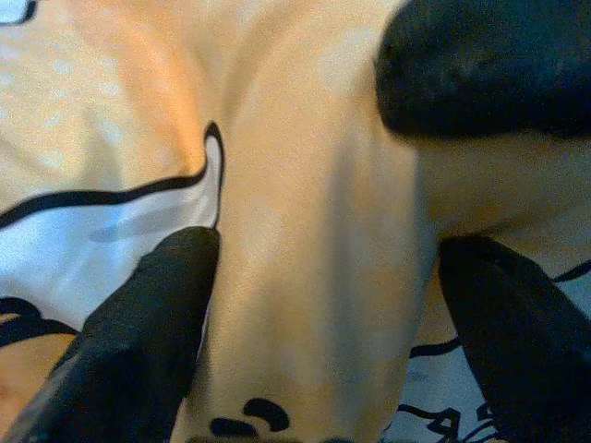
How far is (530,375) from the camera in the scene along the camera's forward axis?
0.065 m

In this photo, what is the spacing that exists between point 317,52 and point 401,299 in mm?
54

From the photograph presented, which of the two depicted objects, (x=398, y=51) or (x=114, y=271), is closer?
(x=398, y=51)

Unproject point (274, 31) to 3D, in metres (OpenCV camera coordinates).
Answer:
(-0.005, -0.042, 0.084)

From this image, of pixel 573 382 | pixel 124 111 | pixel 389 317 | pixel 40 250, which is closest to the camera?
pixel 573 382

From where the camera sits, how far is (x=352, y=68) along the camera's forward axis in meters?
0.070

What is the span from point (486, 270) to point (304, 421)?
0.051 metres

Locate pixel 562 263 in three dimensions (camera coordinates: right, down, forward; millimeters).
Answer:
(74, 12, 103)

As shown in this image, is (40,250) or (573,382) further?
(40,250)

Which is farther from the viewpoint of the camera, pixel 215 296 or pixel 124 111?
pixel 124 111

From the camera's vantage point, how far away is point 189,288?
7.6 cm

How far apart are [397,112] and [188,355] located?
63mm

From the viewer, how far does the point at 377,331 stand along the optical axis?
0.079m

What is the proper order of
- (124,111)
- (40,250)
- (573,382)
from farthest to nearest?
1. (124,111)
2. (40,250)
3. (573,382)

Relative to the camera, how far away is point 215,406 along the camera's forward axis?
0.260 ft

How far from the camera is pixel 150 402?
0.064 m

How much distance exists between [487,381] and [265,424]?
48mm

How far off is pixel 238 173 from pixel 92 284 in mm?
87

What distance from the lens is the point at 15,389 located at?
13.3 centimetres

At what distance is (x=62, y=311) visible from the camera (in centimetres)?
13.2

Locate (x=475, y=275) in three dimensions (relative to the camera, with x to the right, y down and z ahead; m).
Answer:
(0.039, 0.012, 0.082)

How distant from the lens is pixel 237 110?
0.090 meters

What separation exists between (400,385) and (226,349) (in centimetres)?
4.5
